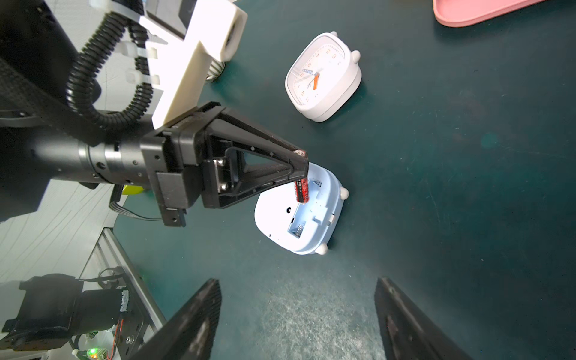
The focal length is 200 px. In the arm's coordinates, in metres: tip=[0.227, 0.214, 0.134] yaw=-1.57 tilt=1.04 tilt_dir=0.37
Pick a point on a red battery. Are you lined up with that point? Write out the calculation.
Red battery: pixel (301, 184)
Going straight down, the gripper lands at: (363, 289)
Error right in the image ≈ -0.025 m
Error up in the image ≈ 0.078 m
Image right, in the arm's axes = (cos(yaw), sin(yaw)) = (cos(-1.57), sin(-1.57)) = (0.001, -1.000)
Image up, in the arm's axes = (-sin(yaw), cos(yaw)) = (1.000, 0.001)
Move = error right × image right + error up × image up = -0.025 × (0.001, -1.000) + 0.078 × (1.000, 0.001) = (0.078, 0.025) m
Target = tip + move = (0.227, 0.214) + (0.078, 0.025) = (0.305, 0.239) m
Length of the move = √(0.078² + 0.025²) = 0.082 m
Lined up (within 0.02 m)? 0.082 ≥ 0.02, so no
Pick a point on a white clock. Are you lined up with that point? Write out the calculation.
White clock: pixel (325, 74)
Going straight down, the gripper lands at: (363, 289)
Error right in the image ≈ -0.003 m
Error up in the image ≈ 0.228 m
Image right, in the arm's axes = (cos(yaw), sin(yaw)) = (cos(-1.57), sin(-1.57)) = (0.001, -1.000)
Image up, in the arm's axes = (-sin(yaw), cos(yaw)) = (1.000, 0.001)
Move = error right × image right + error up × image up = -0.003 × (0.001, -1.000) + 0.228 × (1.000, 0.001) = (0.228, 0.003) m
Target = tip + move = (0.227, 0.214) + (0.228, 0.003) = (0.455, 0.217) m
Length of the move = √(0.228² + 0.003²) = 0.228 m
Lined up (within 0.02 m)? 0.228 ≥ 0.02, so no
